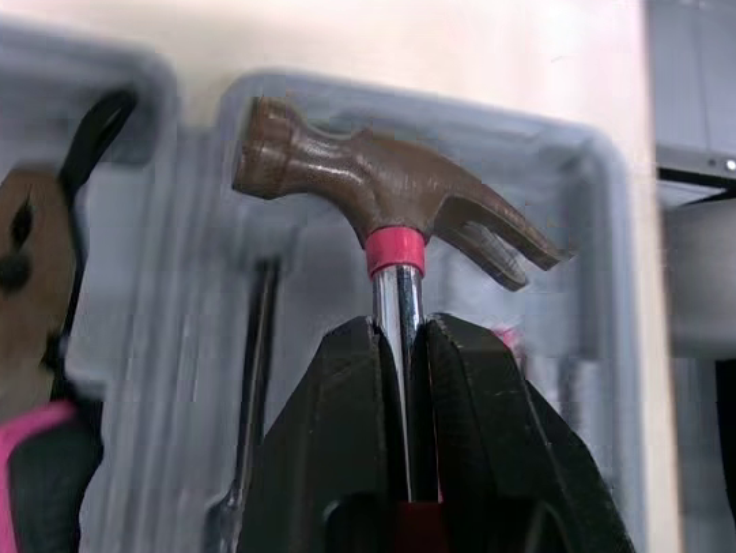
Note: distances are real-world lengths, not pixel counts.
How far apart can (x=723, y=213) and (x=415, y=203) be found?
0.949 ft

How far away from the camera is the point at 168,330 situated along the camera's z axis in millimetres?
124

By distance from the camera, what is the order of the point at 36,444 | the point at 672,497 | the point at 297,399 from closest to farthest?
the point at 297,399
the point at 36,444
the point at 672,497

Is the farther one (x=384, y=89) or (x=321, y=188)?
(x=384, y=89)

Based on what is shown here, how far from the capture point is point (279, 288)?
0.446 ft

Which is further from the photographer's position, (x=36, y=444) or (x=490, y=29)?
(x=490, y=29)

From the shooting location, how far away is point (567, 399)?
151 mm

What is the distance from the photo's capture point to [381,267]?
10.7cm

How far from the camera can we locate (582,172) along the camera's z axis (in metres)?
0.17

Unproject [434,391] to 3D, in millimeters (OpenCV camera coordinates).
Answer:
(11, 19, 87)

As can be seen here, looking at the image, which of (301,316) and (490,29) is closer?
(301,316)

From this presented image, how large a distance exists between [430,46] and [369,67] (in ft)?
0.08

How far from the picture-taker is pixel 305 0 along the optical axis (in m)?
0.18

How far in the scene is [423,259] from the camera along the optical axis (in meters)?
0.11

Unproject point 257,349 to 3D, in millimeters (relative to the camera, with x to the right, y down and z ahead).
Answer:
(-27, 18, 131)

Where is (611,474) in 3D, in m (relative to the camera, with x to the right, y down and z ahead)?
(0.066, 0.054, 0.145)

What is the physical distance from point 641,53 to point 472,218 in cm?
14.1

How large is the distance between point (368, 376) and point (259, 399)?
6.5cm

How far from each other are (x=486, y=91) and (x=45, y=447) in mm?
166

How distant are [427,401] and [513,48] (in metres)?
0.15

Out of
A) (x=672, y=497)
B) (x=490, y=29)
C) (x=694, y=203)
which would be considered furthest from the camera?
(x=694, y=203)

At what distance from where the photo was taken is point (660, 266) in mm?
191

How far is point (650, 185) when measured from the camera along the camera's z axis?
0.20 meters
